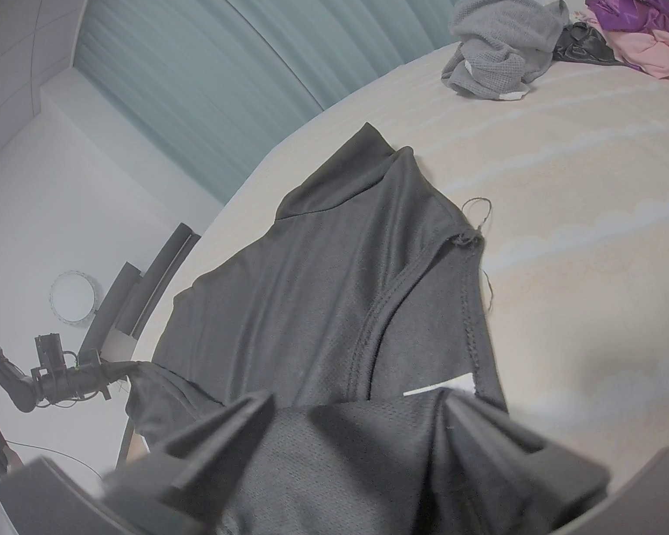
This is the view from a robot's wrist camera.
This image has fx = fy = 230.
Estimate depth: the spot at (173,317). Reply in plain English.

The distance from the camera to the spot at (173,317) comes out to 43.4 cm.

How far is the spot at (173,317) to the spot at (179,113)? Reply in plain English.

Taking depth into account, the spot at (173,317) and the spot at (179,113) are 206.2 cm apart.

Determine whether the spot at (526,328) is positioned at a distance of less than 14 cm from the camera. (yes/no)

Yes

